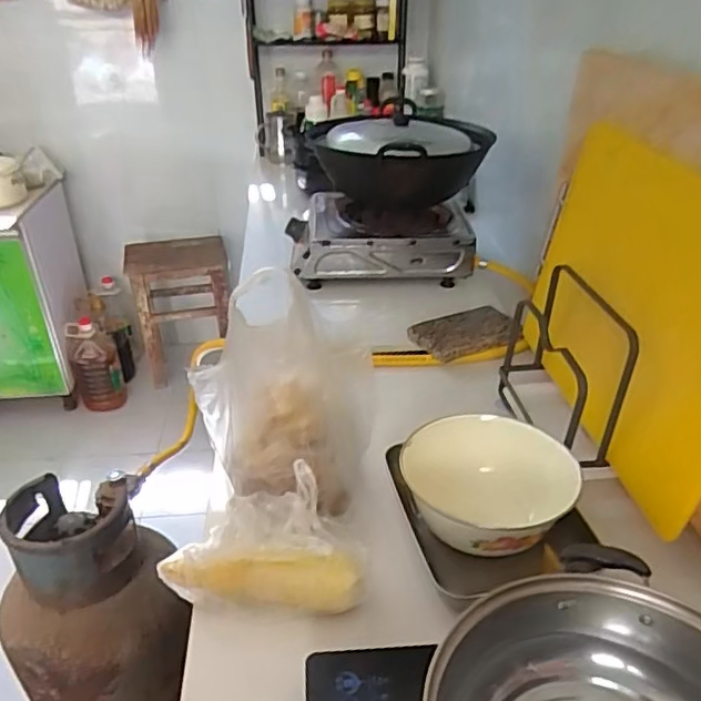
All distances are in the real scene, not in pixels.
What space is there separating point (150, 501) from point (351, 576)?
1447mm

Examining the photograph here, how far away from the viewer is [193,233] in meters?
2.433

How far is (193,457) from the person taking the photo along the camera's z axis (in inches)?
82.48

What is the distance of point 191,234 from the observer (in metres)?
2.430

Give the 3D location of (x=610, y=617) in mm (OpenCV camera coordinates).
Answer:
(222, 228, 536)

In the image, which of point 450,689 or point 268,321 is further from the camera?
point 268,321

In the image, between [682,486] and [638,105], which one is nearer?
[682,486]

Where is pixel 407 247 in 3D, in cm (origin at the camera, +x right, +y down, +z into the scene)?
(11.2, -19.8, 128.8)

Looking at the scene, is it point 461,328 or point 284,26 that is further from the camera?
point 284,26

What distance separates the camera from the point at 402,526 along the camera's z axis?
0.775 meters

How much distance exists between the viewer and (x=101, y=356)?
224.8 cm

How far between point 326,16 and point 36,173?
104.8 centimetres

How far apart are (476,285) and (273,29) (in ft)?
4.213

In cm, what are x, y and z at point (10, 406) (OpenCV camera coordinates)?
(-121.5, 20.3, 231.7)

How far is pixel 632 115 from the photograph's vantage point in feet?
2.799

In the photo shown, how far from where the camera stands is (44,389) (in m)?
2.268

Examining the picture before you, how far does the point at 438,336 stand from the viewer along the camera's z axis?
1.123 meters

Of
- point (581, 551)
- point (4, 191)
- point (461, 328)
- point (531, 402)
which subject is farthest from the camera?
point (4, 191)

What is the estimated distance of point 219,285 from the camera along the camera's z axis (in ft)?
7.879

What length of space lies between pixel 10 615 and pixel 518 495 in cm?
82.6

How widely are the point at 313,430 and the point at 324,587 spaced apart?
18.1 cm

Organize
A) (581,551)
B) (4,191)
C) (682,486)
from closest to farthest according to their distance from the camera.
(581,551), (682,486), (4,191)

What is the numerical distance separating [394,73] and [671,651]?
2.151 metres
